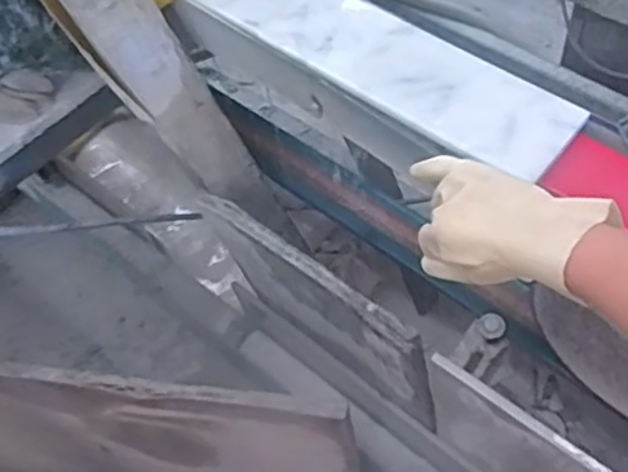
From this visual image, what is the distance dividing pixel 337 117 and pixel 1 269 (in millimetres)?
1100

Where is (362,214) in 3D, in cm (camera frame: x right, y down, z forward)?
(6.2, -2.9, 92.2)

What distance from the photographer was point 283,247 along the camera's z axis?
0.76 metres

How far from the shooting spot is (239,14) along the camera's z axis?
709 millimetres

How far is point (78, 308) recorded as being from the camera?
1.44 metres

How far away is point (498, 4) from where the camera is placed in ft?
5.94

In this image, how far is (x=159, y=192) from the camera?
1519mm

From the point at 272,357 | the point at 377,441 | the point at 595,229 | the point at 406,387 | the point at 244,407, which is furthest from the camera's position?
the point at 272,357

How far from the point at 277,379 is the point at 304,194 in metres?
0.35

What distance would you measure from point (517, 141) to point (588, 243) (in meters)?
0.16

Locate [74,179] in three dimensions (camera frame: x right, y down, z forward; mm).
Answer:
(-442, -109, 1370)

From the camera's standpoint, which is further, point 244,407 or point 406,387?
point 406,387

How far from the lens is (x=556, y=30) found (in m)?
1.79

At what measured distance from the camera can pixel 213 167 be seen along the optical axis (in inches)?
32.56

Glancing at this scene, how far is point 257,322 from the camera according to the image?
1.16m

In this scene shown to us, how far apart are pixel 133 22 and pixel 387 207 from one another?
39.6 centimetres

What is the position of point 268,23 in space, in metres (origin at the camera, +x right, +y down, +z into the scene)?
(-0.045, -0.208, 0.695)

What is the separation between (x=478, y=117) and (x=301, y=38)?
185 millimetres

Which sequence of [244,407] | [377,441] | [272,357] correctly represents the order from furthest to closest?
[272,357]
[377,441]
[244,407]

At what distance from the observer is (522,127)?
0.60 metres

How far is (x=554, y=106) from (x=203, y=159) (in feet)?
1.29

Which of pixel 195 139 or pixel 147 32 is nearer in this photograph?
pixel 147 32

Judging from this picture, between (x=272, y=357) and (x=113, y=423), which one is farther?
(x=272, y=357)
